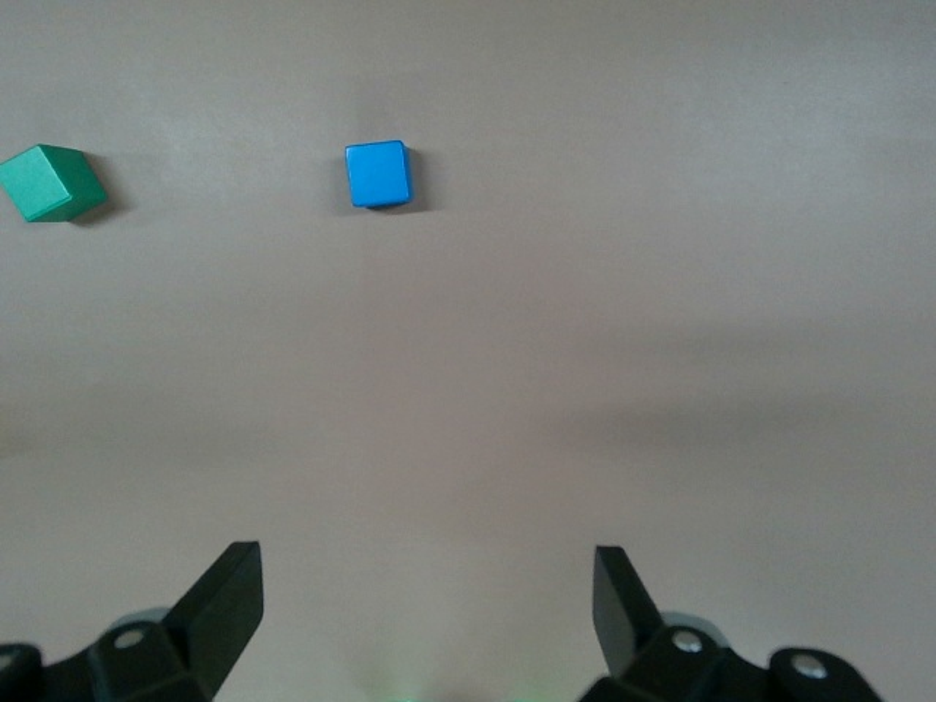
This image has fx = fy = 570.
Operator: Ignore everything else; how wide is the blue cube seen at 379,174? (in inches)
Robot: 2.1 in
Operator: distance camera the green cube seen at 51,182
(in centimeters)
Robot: 46.9 cm
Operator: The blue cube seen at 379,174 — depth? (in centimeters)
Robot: 47.2 cm
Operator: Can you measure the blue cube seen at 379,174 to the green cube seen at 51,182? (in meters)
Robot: 0.274 m
